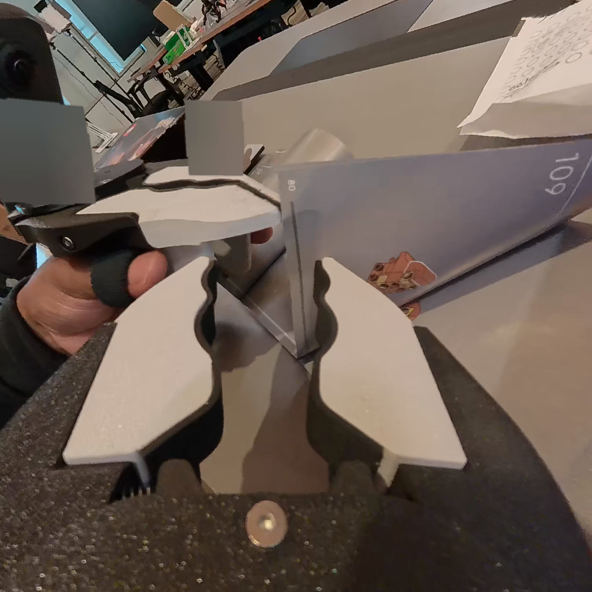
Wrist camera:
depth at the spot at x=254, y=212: 5.2 in.
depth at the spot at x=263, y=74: 21.7 in.
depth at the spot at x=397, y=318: 3.9 in.
